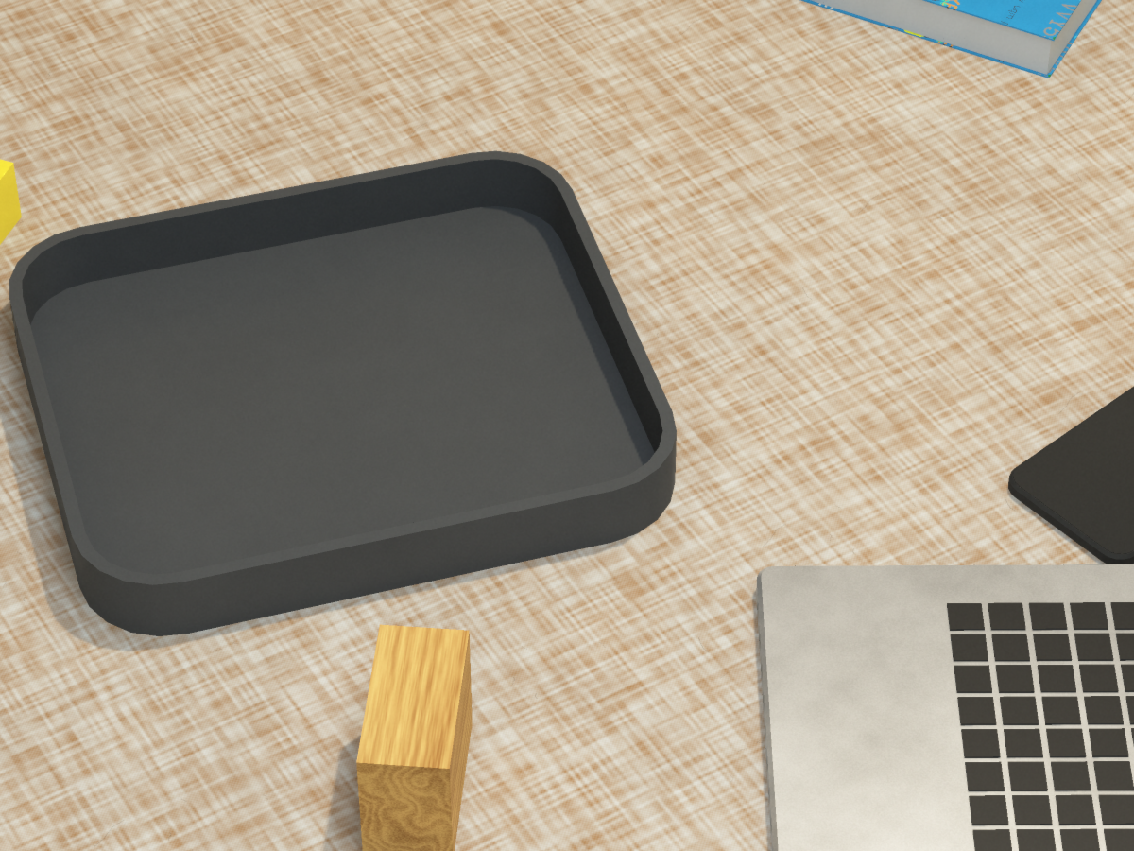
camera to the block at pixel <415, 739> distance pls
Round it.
1.5 meters.
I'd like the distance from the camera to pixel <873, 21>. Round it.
1.9 meters.
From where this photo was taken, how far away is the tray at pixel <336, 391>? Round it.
1.7 meters.
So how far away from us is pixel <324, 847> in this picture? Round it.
1.5 meters.
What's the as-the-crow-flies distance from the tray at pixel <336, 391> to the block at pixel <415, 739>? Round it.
0.3 meters.
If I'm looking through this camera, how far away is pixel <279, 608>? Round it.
1.6 meters.
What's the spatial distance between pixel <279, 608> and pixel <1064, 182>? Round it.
0.5 meters.
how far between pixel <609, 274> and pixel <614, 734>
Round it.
0.3 meters.
